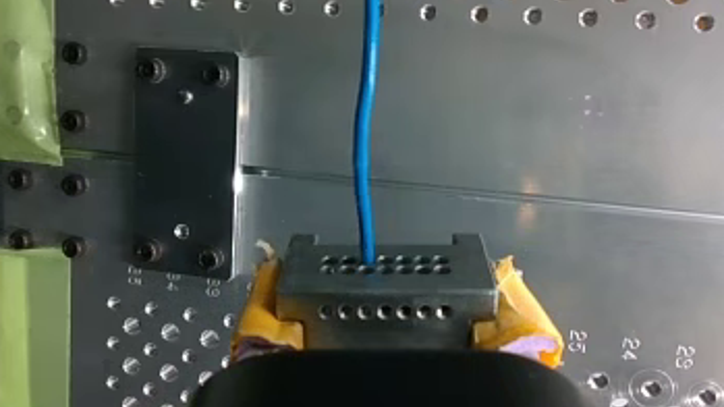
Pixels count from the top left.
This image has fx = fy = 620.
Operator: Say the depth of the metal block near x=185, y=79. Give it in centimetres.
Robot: 27.0 cm
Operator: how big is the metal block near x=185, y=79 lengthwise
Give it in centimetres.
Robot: 9.7 cm
